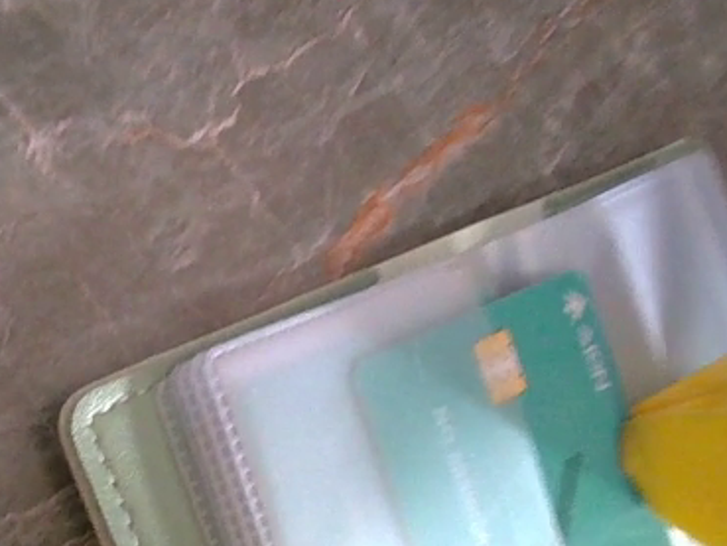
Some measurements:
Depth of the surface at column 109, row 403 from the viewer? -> 9.6 cm from the camera.
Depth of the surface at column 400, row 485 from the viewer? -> 11.3 cm from the camera.
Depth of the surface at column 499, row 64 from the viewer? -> 16.4 cm from the camera.
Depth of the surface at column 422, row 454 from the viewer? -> 11.6 cm from the camera.
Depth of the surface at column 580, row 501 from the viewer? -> 13.4 cm from the camera.
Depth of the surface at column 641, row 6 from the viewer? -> 19.8 cm from the camera.
